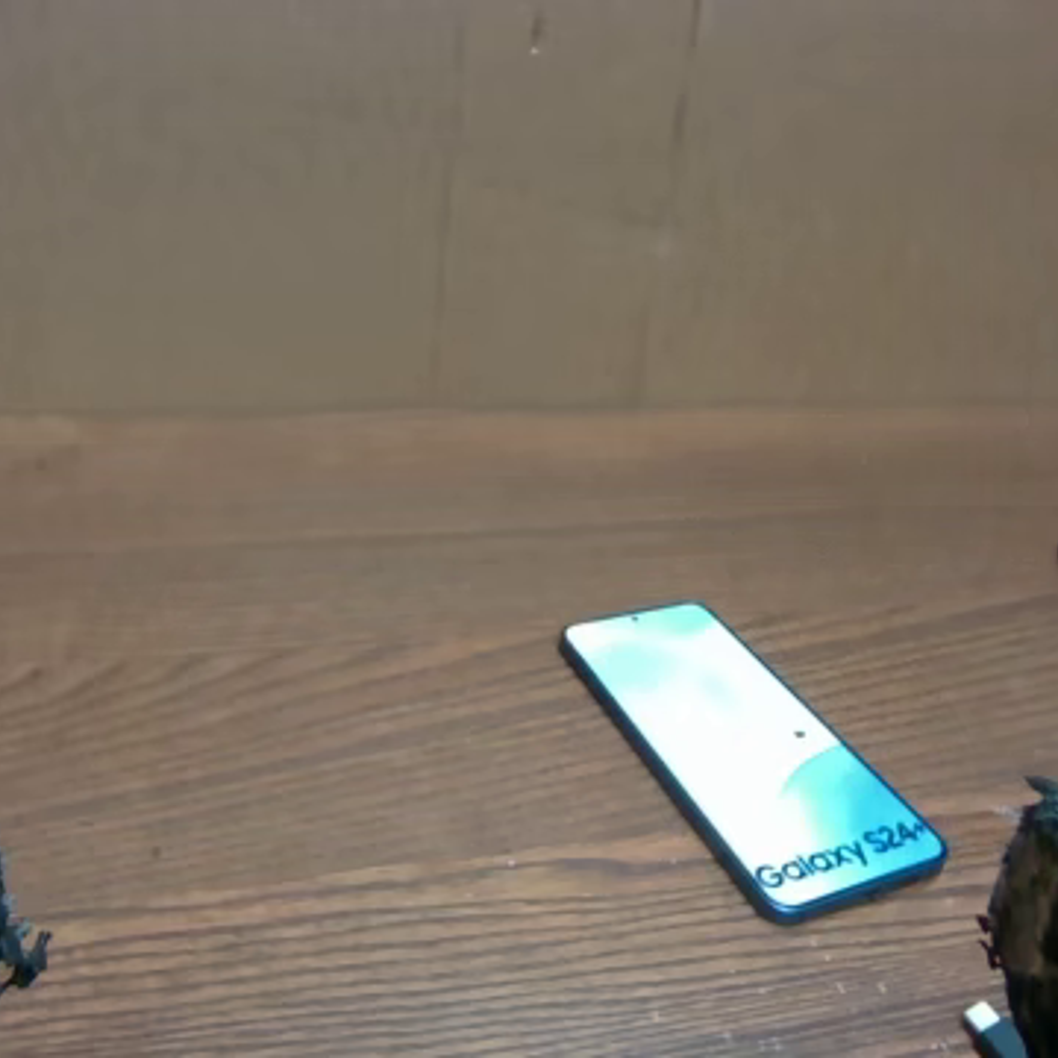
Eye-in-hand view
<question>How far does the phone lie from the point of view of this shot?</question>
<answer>12.7 inches</answer>
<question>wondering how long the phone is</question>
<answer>6.1 inches</answer>
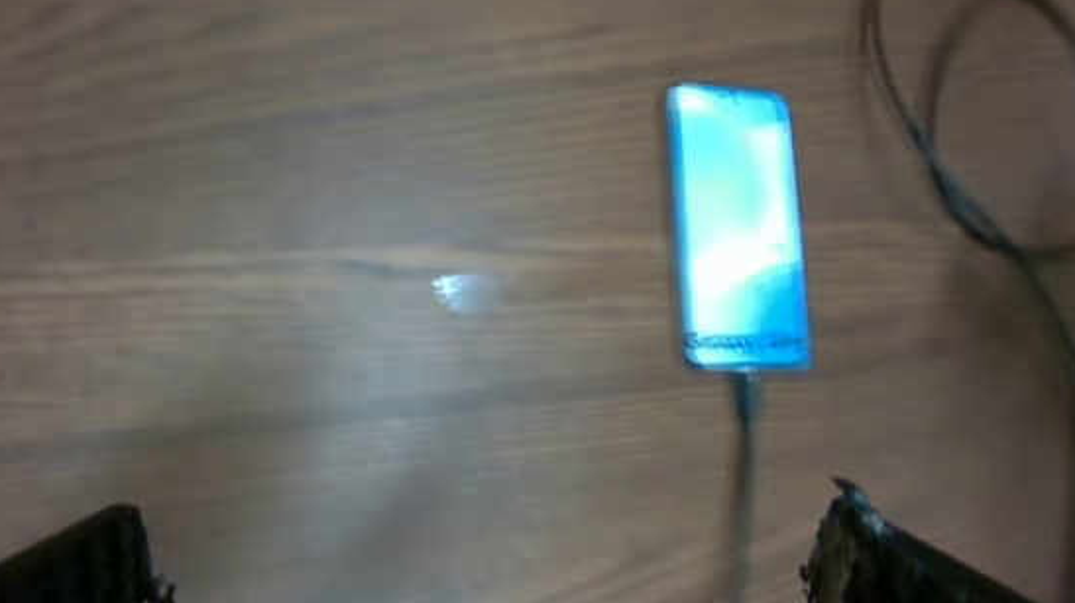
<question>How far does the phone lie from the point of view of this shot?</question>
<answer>14.0 inches</answer>
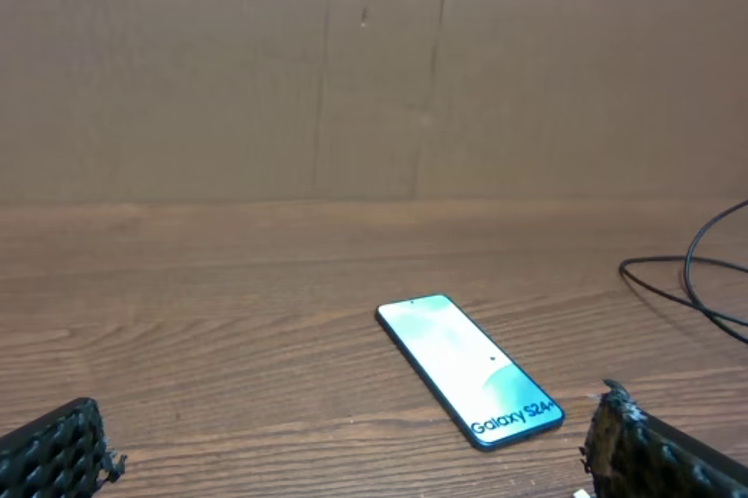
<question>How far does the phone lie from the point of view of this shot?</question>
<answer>12.7 inches</answer>
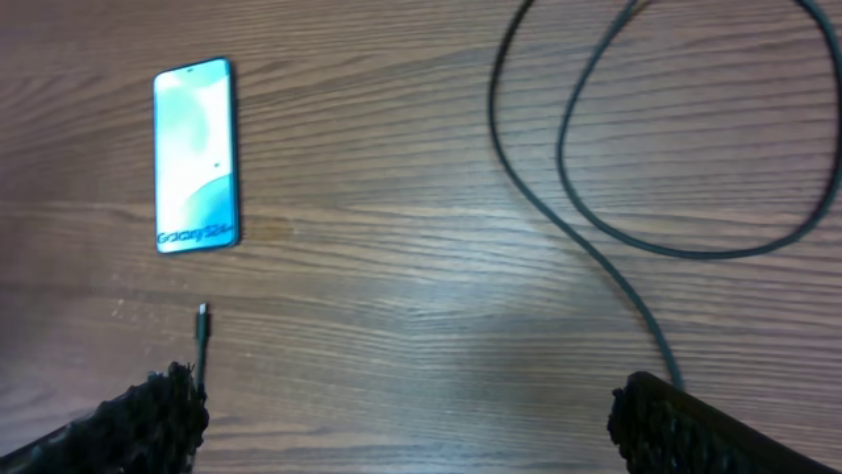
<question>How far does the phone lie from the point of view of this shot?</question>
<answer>13.5 inches</answer>
